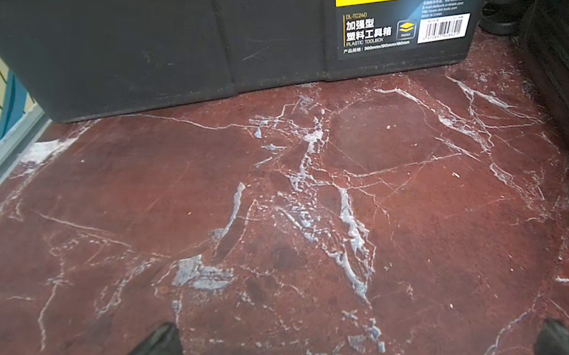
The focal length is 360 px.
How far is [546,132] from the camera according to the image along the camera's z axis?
23.0cm

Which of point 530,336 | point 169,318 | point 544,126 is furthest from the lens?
point 544,126

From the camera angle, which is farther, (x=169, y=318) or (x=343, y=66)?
(x=343, y=66)

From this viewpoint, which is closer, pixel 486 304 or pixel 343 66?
pixel 486 304

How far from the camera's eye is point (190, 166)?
0.843 feet

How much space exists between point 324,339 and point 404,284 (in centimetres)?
4.8

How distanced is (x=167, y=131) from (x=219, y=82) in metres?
0.050

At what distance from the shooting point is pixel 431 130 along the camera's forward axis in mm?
246

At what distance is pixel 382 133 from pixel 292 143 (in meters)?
0.065

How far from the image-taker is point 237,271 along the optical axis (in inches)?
8.17

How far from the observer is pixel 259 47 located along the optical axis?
250 mm

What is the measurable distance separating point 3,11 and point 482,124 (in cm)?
30.2

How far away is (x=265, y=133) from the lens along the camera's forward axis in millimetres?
266

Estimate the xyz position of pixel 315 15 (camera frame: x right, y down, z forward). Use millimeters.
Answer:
(21, -103, 233)

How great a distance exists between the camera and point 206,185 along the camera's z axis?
24.5 centimetres

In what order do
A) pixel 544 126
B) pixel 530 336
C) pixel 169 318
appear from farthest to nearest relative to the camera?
pixel 544 126
pixel 169 318
pixel 530 336

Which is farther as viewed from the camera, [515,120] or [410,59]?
[410,59]

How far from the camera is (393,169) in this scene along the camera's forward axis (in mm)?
231

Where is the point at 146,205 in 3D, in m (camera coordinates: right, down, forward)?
(-0.080, 0.014, 0.242)

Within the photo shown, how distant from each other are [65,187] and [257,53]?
14.4 cm

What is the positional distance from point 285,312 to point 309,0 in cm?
17.3

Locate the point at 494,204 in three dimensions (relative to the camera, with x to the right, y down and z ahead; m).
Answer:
(0.130, 0.016, 0.204)

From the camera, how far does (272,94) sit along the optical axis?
0.950ft
